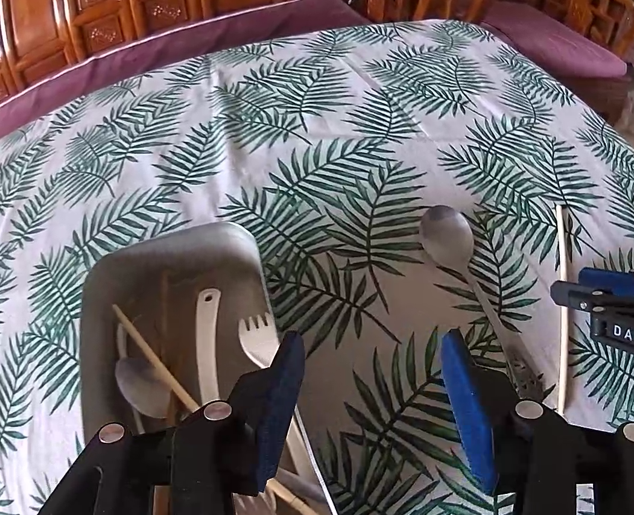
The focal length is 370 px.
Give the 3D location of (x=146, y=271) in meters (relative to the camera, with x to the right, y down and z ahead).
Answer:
(-0.119, 0.010, 0.238)

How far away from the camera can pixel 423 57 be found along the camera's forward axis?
46.8cm

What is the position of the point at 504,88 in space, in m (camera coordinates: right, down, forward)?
(0.247, -0.230, 0.418)

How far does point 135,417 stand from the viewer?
0.198 meters

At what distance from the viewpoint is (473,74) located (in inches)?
17.24

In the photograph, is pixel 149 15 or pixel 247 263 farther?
pixel 149 15

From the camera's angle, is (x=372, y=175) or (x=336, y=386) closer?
(x=336, y=386)

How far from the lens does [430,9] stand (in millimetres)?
603

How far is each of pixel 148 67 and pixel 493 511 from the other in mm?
991

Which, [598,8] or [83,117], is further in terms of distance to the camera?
[598,8]

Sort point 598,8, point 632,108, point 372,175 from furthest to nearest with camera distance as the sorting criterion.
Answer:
point 632,108 → point 598,8 → point 372,175

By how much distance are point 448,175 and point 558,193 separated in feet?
0.380

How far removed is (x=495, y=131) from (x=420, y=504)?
36.6 cm

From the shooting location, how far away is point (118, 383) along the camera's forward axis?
19.2cm

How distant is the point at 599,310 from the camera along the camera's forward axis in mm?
169

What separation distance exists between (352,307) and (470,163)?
0.191 metres

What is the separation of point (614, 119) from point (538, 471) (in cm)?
142.0

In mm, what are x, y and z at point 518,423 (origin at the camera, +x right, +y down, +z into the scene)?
(42, 37, 66)

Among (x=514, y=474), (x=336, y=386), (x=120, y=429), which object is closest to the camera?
(x=514, y=474)

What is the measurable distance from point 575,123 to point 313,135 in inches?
13.39

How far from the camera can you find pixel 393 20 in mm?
750

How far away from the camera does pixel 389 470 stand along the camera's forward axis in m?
0.187

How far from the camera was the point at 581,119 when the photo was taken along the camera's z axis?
383mm
